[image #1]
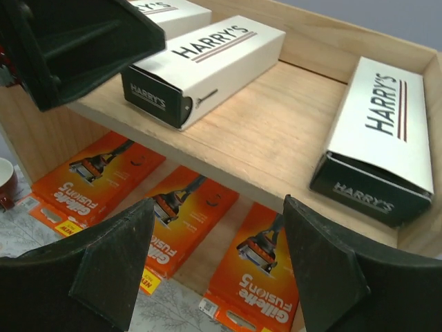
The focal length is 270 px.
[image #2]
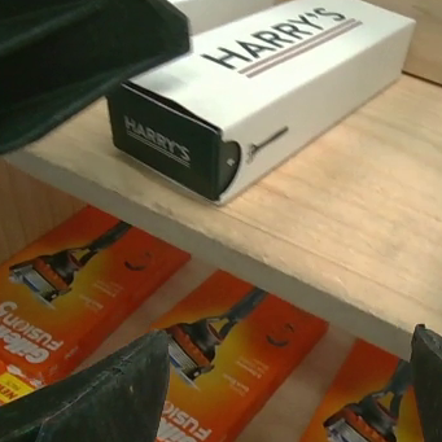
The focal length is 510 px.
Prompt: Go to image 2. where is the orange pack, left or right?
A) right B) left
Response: B

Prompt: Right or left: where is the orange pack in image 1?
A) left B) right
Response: A

